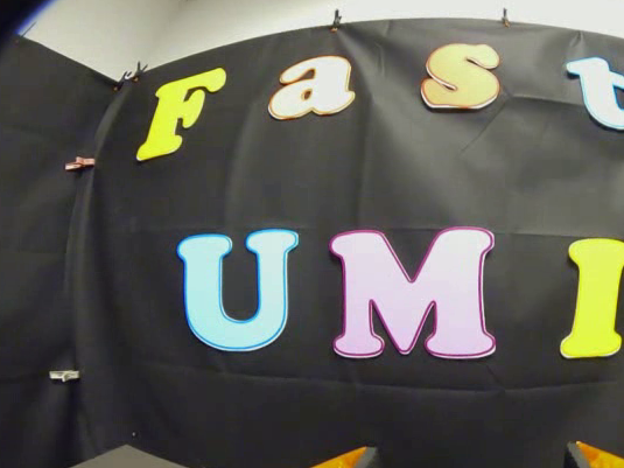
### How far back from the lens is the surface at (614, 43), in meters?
The depth is 0.709 meters.

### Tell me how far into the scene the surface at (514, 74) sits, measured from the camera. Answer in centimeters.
About 78.2 centimeters.

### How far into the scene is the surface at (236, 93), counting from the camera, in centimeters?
Close to 100.9 centimeters.

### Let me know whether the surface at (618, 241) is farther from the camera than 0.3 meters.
yes

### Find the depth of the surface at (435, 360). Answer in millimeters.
723 millimeters.

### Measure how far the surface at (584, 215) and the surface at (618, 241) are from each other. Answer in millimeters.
They're about 102 millimeters apart.

